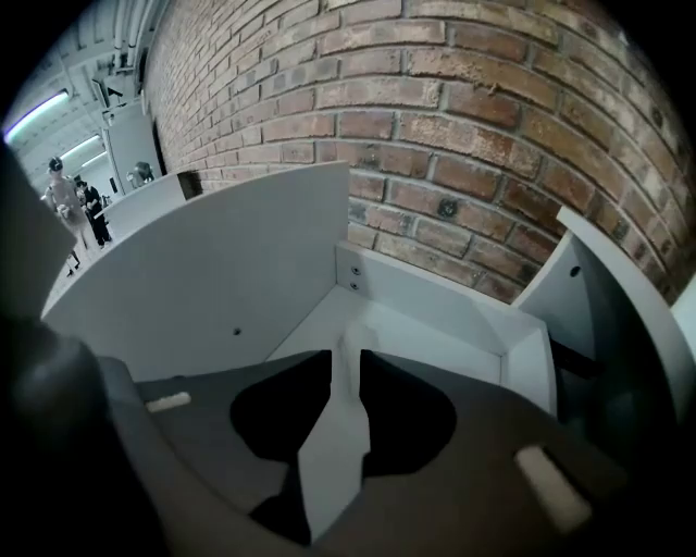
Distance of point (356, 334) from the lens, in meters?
Depth: 0.193 meters.
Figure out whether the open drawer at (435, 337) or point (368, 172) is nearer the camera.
It looks like the open drawer at (435, 337) is nearer.
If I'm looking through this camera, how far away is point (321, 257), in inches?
Close to 8.2 inches.
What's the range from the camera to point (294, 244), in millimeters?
Approximately 158 millimeters.
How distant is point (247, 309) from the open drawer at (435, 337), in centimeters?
Best guess: 22.7 centimeters.
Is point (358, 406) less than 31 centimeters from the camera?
Yes.
